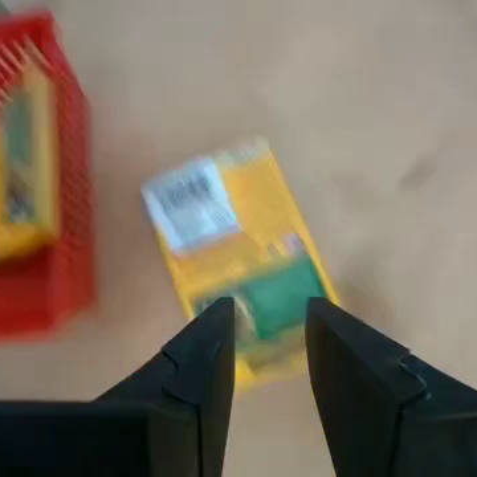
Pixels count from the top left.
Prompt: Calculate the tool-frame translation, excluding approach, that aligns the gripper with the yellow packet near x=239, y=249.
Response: Left 0.6 cm / down 2.1 cm

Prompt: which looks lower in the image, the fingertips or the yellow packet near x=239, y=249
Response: The fingertips

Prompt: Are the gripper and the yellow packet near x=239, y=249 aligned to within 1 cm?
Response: No

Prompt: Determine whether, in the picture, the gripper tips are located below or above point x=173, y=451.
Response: Above

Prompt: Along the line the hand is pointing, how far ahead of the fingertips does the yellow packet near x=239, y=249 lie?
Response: ~10.4 cm

